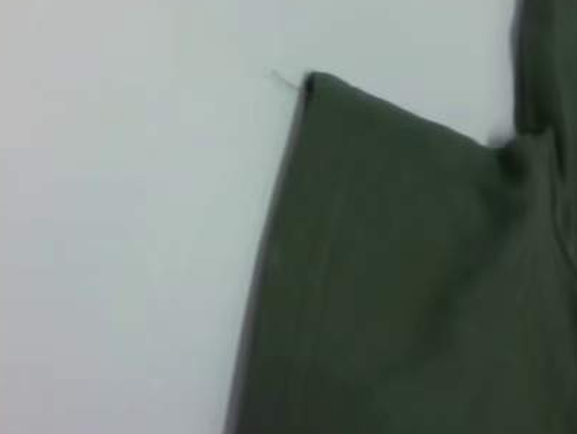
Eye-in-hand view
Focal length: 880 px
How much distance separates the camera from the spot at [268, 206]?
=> 24.0 cm
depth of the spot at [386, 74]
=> 28.5 cm
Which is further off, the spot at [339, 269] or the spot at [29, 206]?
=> the spot at [339, 269]
